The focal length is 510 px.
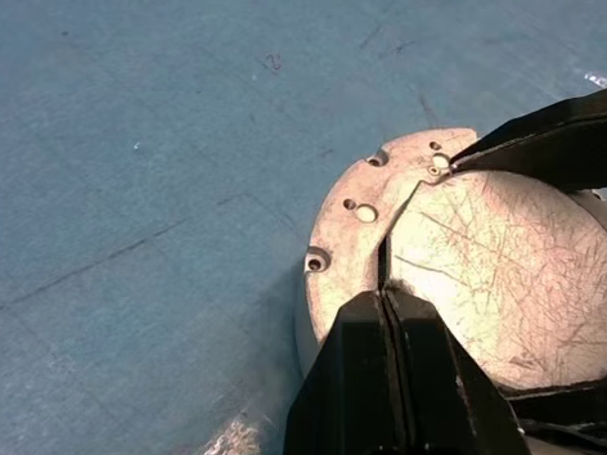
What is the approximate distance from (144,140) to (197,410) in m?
0.090

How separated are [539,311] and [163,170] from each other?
119 mm

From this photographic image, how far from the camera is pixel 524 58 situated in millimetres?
221

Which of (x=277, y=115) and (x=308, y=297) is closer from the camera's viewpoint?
(x=308, y=297)

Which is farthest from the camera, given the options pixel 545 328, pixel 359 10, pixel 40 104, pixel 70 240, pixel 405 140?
pixel 359 10

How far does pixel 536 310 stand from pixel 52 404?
11.5cm

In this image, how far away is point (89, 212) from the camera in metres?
0.156

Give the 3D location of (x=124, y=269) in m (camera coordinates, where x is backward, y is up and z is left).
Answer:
(-0.147, -0.012, 0.051)

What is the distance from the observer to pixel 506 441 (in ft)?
0.198

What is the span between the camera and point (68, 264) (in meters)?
0.146

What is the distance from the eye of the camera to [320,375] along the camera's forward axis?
0.247 feet

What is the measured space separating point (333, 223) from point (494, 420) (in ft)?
0.203

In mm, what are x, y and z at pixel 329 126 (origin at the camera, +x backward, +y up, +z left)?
(-182, 36, -9)

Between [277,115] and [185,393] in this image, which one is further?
[277,115]

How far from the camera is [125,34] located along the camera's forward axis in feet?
0.640

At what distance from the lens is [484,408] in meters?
0.065

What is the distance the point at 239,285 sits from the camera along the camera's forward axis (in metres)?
0.149

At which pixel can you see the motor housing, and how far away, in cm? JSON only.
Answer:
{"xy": [314, 314], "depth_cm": 10.5}
